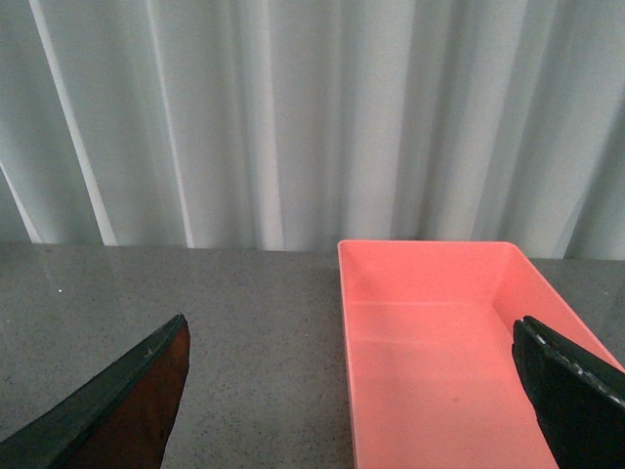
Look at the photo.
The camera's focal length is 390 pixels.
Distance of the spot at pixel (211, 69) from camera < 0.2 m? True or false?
False

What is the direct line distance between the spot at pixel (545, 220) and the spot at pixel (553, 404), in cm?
66.3 cm

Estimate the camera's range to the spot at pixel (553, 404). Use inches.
3.3 in

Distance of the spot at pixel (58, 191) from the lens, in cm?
70.5 cm

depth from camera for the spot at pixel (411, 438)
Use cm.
39.0 cm

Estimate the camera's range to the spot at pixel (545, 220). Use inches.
25.6 in

